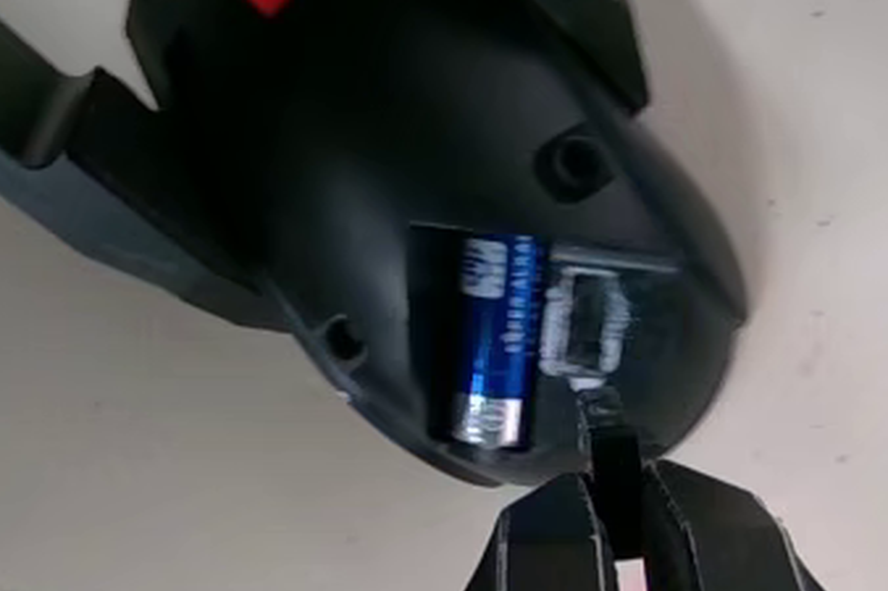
The longest side of the blue battery seen at <500, 284> is approximately 0.030 m.
The depth of the blue battery seen at <500, 284> is 0.136 m.
